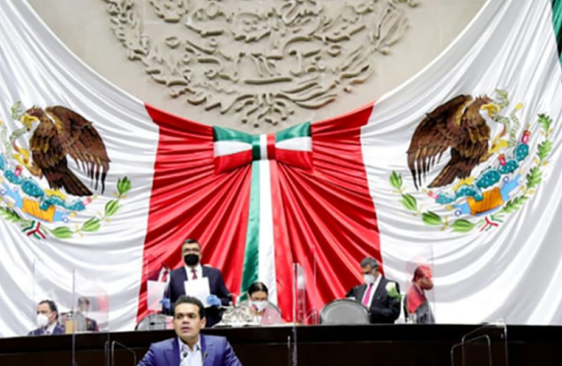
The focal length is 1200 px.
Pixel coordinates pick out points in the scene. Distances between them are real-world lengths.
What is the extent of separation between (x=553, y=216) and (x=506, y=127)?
91 centimetres

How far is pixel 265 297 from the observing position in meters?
9.23

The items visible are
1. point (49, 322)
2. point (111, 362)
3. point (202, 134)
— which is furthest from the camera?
point (202, 134)

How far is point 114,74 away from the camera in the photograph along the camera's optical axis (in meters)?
11.0

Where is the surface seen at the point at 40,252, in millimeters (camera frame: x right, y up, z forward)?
(-2088, -597, 10366)

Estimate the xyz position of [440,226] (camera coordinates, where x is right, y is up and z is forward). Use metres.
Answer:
(1.39, -0.38, 10.59)

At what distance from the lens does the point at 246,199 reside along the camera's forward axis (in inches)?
419

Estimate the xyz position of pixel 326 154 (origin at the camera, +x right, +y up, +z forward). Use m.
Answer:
(0.40, 0.25, 10.81)

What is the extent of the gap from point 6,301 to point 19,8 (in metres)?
2.66

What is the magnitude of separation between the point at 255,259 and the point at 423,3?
2887 millimetres

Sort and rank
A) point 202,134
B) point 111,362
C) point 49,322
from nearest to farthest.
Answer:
point 111,362, point 49,322, point 202,134

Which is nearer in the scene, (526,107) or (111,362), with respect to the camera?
(111,362)

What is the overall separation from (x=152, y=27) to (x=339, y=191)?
91.1 inches

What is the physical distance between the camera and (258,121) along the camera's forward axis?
36.2 feet

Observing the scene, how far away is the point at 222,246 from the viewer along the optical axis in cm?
1053

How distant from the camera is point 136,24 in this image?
11.1 meters

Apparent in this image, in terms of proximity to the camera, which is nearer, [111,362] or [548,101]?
[111,362]

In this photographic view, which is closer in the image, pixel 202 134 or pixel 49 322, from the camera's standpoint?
pixel 49 322

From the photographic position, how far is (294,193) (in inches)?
419

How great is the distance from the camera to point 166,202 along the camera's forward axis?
10611mm

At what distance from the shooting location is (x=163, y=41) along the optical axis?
11.1 metres

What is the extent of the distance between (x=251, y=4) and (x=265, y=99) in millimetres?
915

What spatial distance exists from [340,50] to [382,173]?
1274 mm
